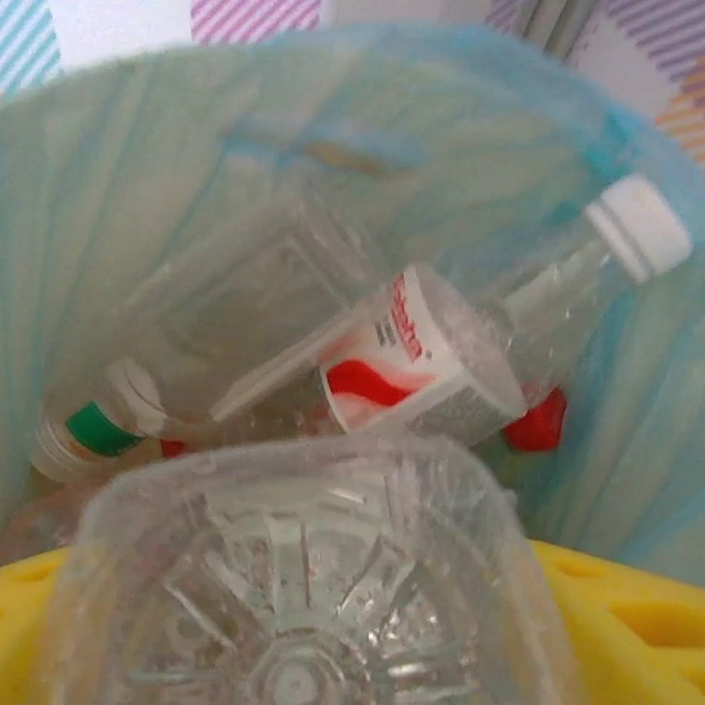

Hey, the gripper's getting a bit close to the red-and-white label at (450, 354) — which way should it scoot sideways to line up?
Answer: right
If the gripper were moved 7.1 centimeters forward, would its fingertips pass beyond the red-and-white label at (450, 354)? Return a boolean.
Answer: False
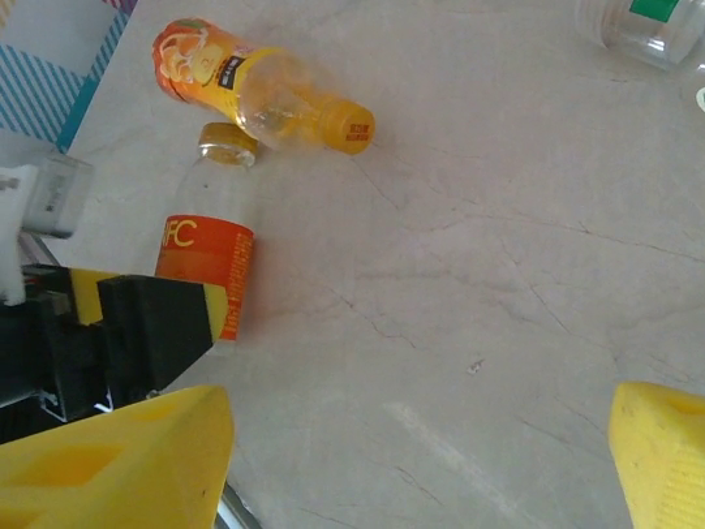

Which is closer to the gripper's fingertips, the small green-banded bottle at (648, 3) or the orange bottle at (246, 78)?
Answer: small green-banded bottle
